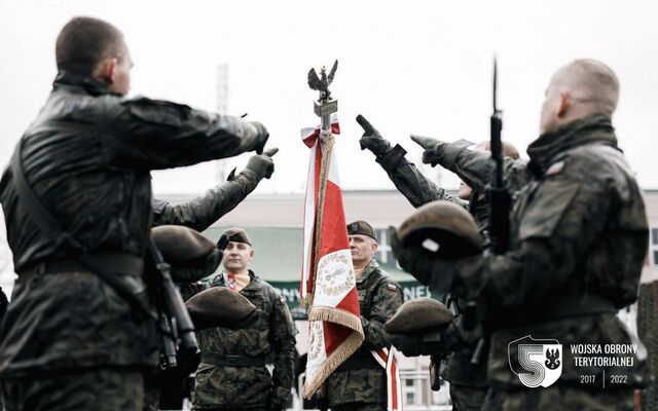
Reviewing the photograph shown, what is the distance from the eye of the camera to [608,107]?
184 inches

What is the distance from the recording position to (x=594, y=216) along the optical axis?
13.6 ft

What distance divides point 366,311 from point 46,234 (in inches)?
227

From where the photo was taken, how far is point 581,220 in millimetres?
4137

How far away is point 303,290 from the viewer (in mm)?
9547

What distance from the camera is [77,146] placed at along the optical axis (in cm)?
443

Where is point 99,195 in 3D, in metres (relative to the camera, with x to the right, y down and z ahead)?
(-1.03, -0.04, 4.39)

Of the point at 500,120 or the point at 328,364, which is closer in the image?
the point at 500,120

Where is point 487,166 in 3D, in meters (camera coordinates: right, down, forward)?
(0.93, -0.23, 5.73)

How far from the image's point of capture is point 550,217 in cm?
415

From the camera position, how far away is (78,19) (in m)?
4.78

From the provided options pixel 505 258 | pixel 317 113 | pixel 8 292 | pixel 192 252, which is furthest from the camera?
pixel 8 292

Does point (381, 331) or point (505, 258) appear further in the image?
point (381, 331)

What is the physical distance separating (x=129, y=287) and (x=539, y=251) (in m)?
1.82

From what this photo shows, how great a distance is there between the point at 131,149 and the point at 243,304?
1763 mm

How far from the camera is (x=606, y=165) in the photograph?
427cm

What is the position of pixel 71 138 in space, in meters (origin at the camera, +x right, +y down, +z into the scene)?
(-1.18, -0.31, 4.45)

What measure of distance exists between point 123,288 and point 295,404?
17101 millimetres

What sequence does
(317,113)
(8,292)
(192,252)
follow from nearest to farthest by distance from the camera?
(192,252) < (317,113) < (8,292)

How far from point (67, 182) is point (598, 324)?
2445 millimetres

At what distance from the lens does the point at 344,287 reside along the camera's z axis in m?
9.10

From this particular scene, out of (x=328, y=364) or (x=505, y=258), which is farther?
(x=328, y=364)

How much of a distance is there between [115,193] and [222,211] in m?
2.83
